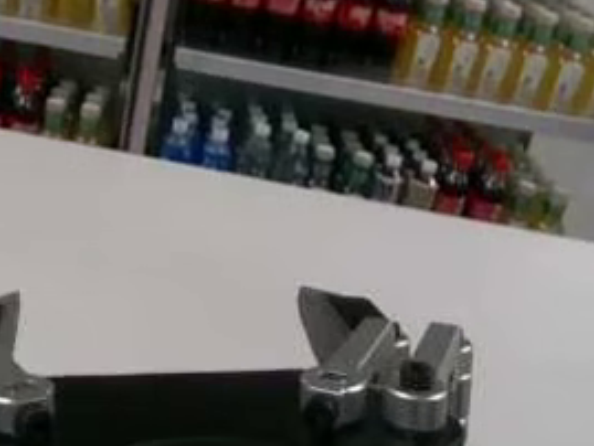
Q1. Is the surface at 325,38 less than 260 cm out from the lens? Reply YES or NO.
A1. YES

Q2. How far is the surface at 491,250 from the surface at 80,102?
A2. The vector from the surface at 491,250 to the surface at 80,102 has a length of 110.4 cm.

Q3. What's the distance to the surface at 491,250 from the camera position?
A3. From where the picture was taken, the surface at 491,250 is about 64.1 cm away.

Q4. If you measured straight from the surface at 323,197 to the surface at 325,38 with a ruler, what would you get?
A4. The real-world distance between the surface at 323,197 and the surface at 325,38 is approximately 86.6 cm.

